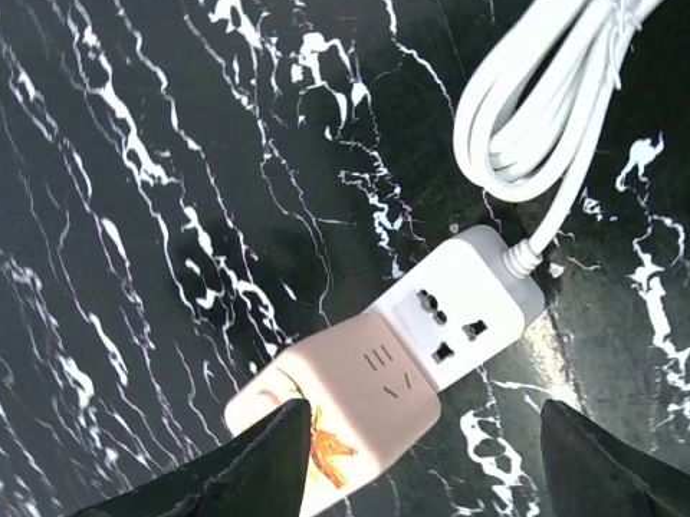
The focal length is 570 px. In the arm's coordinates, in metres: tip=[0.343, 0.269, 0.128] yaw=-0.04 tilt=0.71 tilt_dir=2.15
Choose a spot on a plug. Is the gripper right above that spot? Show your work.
Plug: pixel (459, 308)
Spot straight below the gripper: (522, 330)
Gap right in the image ≈ -0.026 m
Gap up in the image ≈ 0.006 m
Image right, in the arm's axes = (cos(yaw), sin(yaw)) = (cos(-0.04), sin(-0.04)) = (0.999, -0.040)
Image up, in the arm's axes = (-sin(yaw), cos(yaw)) = (0.040, 0.999)
Move = gap right * image right + gap up * image up = -0.026 * (0.999, -0.040) + 0.006 * (0.040, 0.999) = (-0.026, 0.007) m
Target = tip + move = (0.343, 0.269) + (-0.026, 0.007) = (0.317, 0.276) m
Distance to move = sqrt((-0.026)^2 + 0.007^2) = 0.027 m
Lined up (within 0.02 m)? 0.027 >= 0.02, so no
